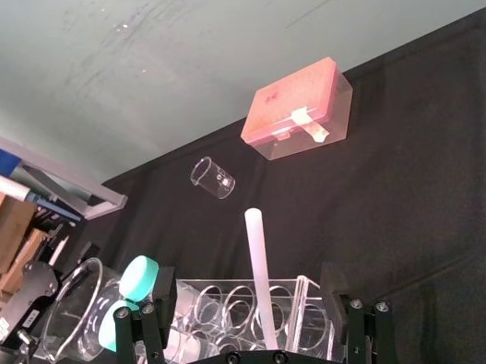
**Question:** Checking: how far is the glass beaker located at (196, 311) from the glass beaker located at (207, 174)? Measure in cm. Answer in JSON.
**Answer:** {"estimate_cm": 19.2}

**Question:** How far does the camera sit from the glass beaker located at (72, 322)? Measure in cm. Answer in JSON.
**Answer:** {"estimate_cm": 38.0}

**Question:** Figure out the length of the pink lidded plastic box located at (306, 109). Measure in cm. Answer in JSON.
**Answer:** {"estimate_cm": 13.9}

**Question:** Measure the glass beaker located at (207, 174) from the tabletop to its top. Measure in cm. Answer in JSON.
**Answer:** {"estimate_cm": 5.0}

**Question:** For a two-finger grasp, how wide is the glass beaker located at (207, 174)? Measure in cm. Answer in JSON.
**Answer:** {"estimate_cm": 3.4}

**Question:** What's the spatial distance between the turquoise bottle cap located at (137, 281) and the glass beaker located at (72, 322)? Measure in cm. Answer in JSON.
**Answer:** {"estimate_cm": 15.9}

